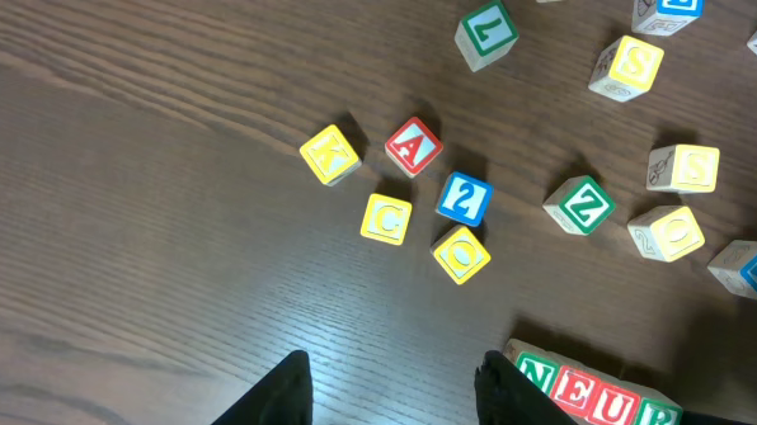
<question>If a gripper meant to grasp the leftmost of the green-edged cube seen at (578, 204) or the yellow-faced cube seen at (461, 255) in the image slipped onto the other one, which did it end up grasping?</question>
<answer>the green-edged cube</answer>
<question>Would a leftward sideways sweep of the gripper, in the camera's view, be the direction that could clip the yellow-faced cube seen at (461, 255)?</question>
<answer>no</answer>
